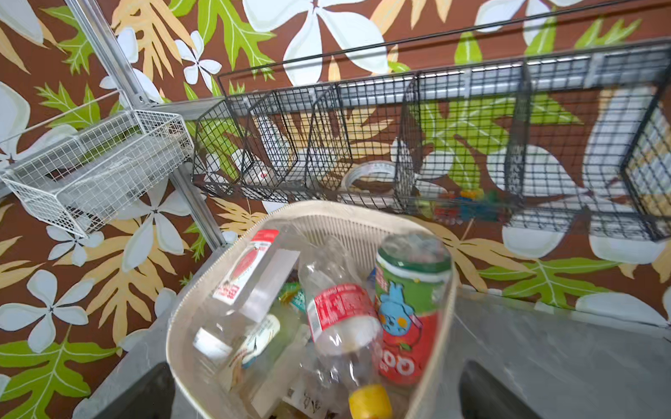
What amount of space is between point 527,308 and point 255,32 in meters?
0.640

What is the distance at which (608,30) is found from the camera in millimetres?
317

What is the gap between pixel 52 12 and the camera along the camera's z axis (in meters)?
0.475

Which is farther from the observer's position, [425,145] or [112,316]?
[112,316]

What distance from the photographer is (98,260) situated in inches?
22.63

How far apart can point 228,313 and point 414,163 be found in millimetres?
354

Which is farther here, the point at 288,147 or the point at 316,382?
the point at 288,147

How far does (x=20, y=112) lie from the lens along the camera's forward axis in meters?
0.444

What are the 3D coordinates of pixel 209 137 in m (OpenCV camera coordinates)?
(-0.286, -0.150, 0.622)

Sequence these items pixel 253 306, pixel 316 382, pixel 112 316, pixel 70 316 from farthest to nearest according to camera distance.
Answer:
pixel 112 316
pixel 70 316
pixel 253 306
pixel 316 382

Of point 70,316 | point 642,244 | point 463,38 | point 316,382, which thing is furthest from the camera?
point 70,316

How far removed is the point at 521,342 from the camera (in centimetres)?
49.3

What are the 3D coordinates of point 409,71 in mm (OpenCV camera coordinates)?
(99, -175, 401)

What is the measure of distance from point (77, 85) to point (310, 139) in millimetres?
472

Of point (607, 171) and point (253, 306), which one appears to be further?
point (607, 171)

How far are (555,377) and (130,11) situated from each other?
91.1cm

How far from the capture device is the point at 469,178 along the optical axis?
1.528 ft

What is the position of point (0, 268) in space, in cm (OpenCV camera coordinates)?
(-57.2, 9.4, 43.4)

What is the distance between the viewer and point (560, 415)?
41.2 centimetres

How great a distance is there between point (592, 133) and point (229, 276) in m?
0.466

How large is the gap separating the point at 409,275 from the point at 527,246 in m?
0.372

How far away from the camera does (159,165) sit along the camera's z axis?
52.0 centimetres

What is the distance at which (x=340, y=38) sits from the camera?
40.5cm
